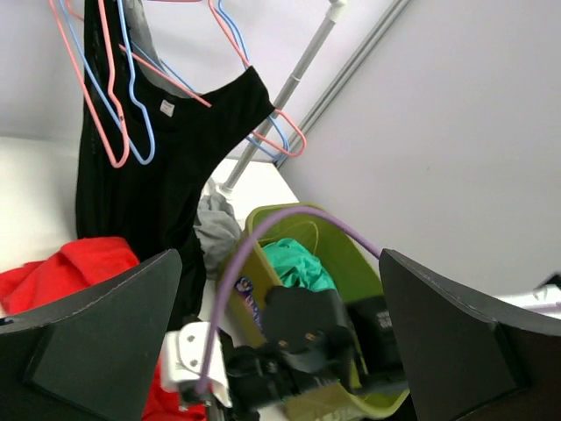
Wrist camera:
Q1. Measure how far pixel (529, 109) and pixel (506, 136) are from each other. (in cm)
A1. Approximately 6.6 centimetres

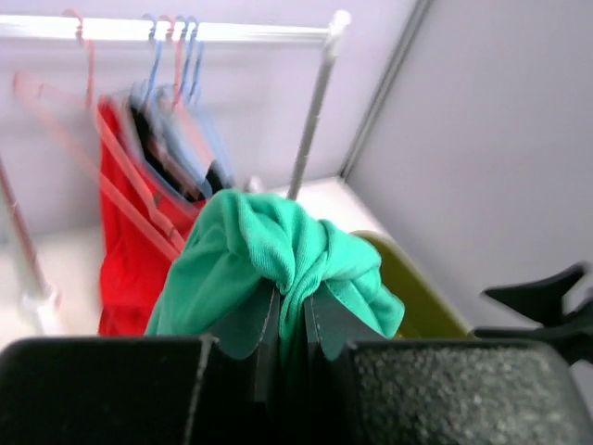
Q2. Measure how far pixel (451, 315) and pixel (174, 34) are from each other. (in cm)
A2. Approximately 64.9 centimetres

